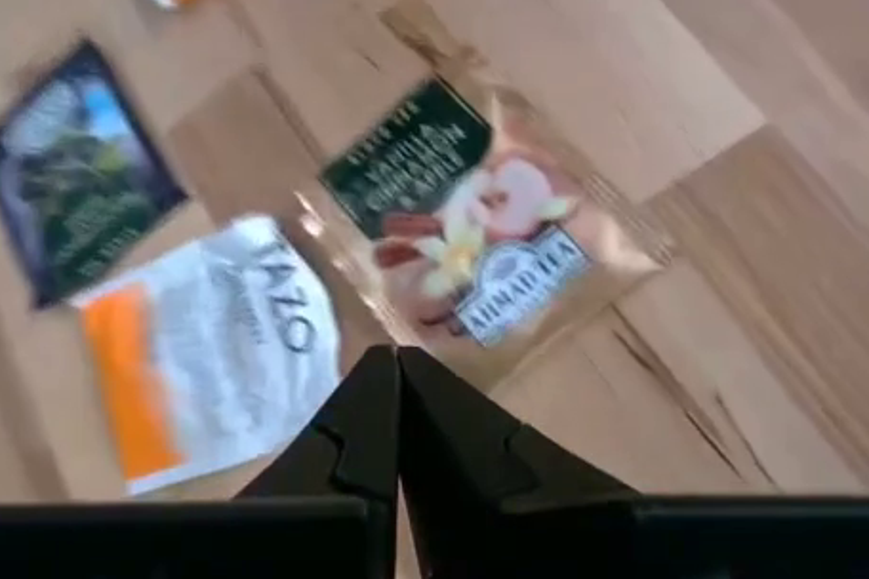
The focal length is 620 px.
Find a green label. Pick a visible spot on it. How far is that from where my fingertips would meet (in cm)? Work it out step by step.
Where the fingertips would meet: pixel (403, 370), depth ≈ 10.9 cm
Green label: pixel (420, 151), depth ≈ 16.6 cm
Ahead = object depth - fingertip depth = 16.6 - 10.9 = 5.7 cm
Right of the fingertips ≈ 1.0 cm
Down from the fingertips ≈ -4.9 cm
Total distance = sqrt(ahead^2 + right^2 + down^2) = sqrt(5.7^2 + 1.0^2 + (-4.9)^2) = 7.6 cm
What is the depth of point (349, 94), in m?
0.177
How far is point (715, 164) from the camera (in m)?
0.141
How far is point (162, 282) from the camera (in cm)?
18.4
